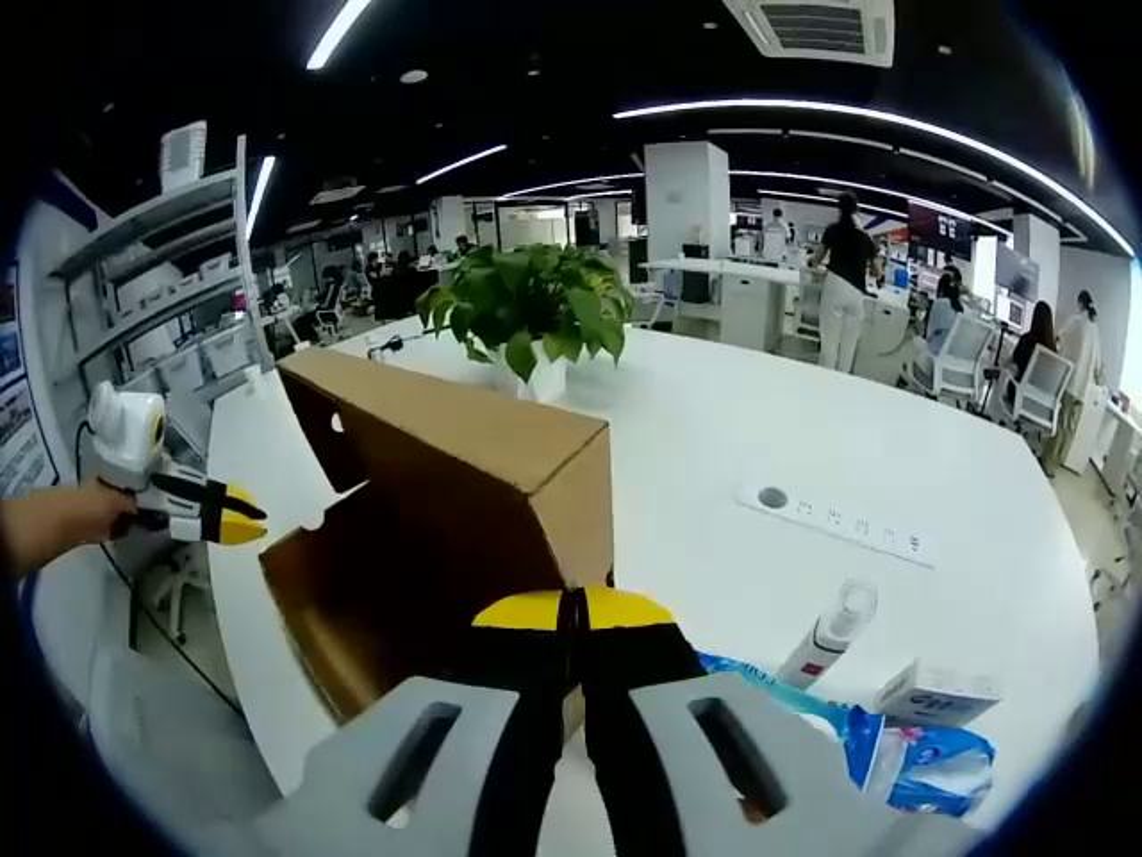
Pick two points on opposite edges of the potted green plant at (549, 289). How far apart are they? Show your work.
Real size ≈ 25.3 cm
Opposite edges: (492, 363), (581, 249)
Apparent size = √((581 - 492)² + (363 - 249)²) = 145 px
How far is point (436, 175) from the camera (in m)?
5.230
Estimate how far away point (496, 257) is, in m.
0.521
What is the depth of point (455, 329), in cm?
58.5
